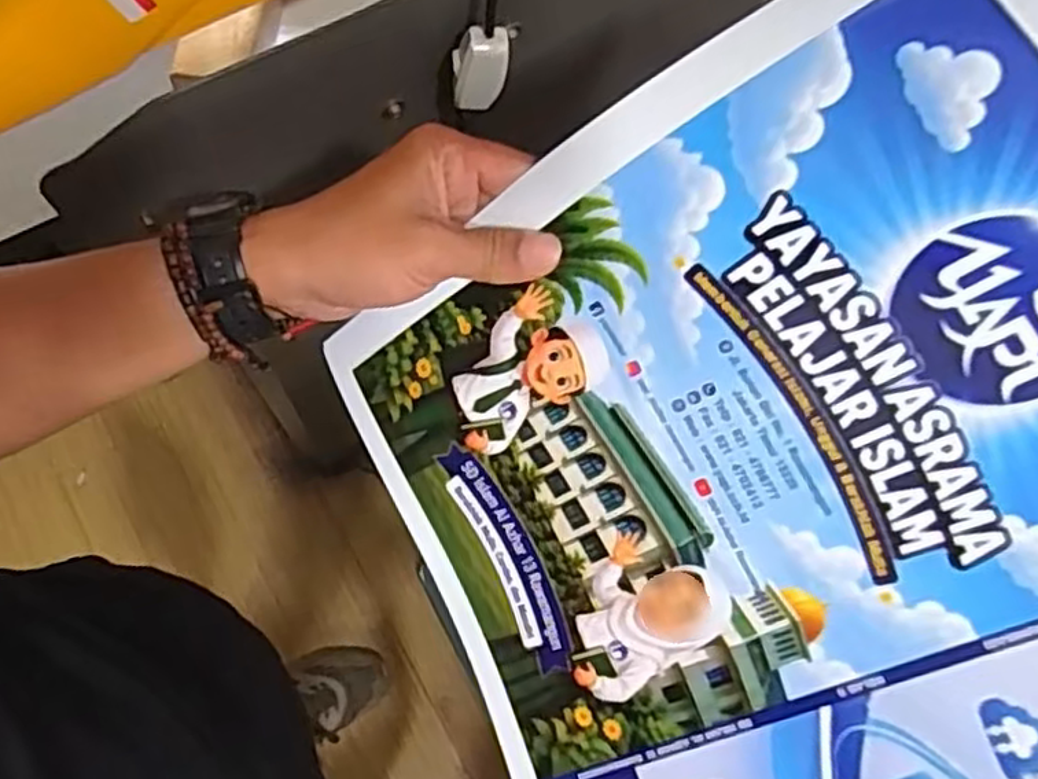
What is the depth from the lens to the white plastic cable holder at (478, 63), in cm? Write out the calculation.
Edge pixels: (480, 26), (480, 112)
Real size across the line of sight ~ 4.8 cm
Apparent size = 112 - 26 = 86 px
Focal length ~ 860 px
Distance = focal length * real size / apparent size = 860 * 4.8 / 86 = 48.0 cm
